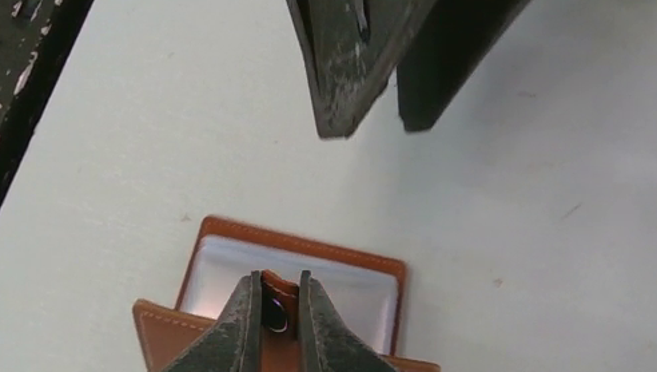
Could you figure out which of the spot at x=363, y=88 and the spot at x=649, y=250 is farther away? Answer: The spot at x=649, y=250
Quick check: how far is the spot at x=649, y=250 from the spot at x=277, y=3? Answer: ~24.0 cm
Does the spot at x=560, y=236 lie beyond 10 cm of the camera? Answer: Yep
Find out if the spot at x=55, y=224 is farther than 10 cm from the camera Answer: Yep
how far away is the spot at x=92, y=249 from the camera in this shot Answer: ~27.3 cm
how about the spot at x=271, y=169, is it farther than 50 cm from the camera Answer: Nope
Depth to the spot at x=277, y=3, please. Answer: ~31.8 cm
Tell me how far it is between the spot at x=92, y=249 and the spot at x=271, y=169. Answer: ~9.7 cm
